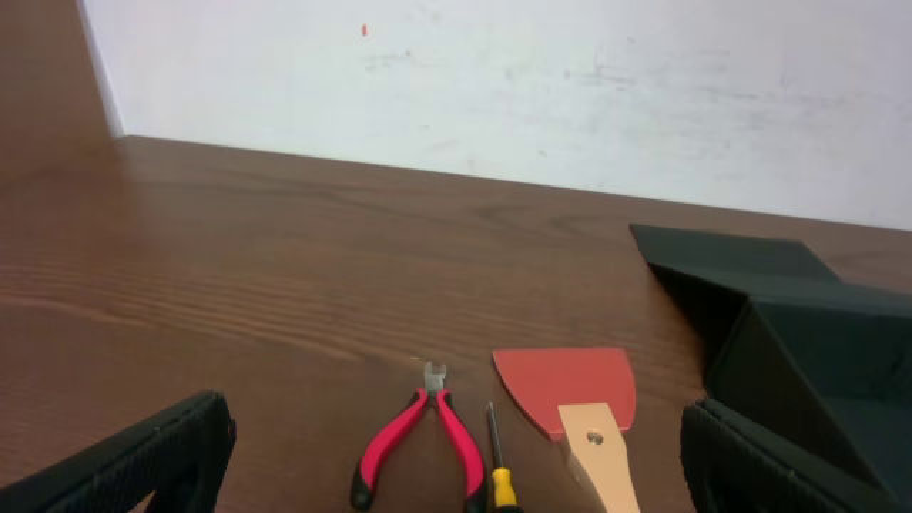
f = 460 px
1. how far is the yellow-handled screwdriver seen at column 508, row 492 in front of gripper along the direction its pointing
93 mm
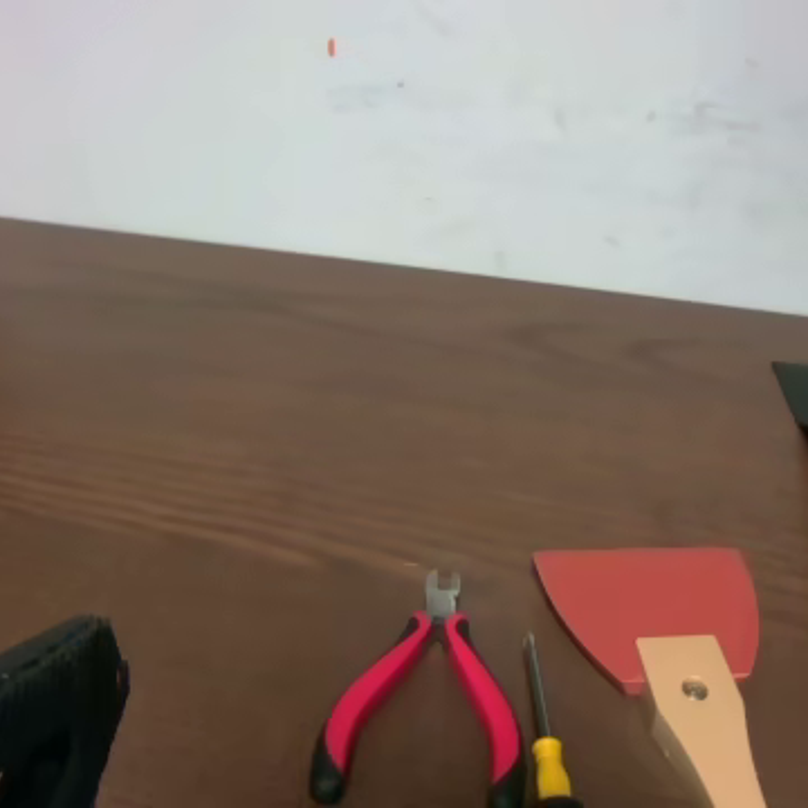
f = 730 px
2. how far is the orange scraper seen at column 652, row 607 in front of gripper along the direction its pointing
169 mm
